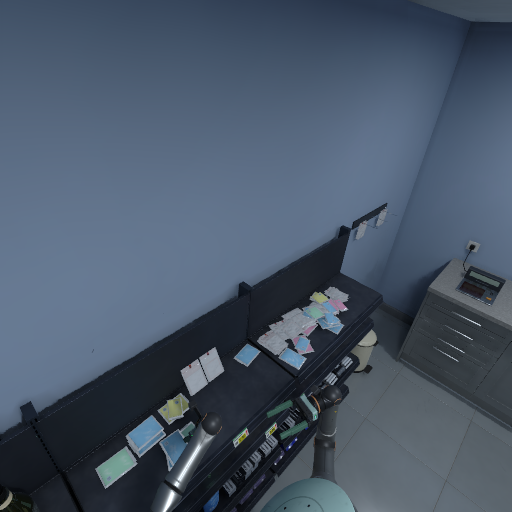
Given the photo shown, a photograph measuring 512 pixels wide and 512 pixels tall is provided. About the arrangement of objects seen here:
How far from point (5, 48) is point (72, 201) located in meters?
0.338

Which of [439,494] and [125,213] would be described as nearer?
[125,213]

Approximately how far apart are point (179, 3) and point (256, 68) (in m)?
0.329

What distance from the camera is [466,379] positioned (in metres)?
2.607

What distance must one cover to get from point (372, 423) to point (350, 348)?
0.934 metres

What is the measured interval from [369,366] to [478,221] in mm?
1519

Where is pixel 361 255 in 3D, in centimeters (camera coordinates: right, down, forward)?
(87.4, -0.4, 269.8)

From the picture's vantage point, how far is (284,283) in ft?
5.660

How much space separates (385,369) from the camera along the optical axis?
9.637 ft

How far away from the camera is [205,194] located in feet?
3.832

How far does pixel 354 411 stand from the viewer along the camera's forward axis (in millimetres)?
2577

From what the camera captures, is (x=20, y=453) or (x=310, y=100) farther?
(x=310, y=100)

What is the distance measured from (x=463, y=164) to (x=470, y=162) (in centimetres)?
4.9

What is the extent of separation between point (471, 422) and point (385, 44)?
275.6 cm

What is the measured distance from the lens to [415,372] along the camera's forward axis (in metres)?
2.933

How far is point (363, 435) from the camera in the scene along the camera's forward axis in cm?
242.2

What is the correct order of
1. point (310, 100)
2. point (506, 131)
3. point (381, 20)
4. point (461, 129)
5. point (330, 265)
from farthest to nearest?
point (461, 129), point (506, 131), point (330, 265), point (381, 20), point (310, 100)

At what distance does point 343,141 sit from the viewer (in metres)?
1.703

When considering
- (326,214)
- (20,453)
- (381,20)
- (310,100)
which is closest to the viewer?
(20,453)

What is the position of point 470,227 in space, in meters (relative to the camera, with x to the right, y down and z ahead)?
(1.787, -0.237, 2.713)

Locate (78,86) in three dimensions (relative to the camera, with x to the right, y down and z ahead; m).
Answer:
(-0.407, -0.389, 0.747)

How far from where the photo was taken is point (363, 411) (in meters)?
2.582
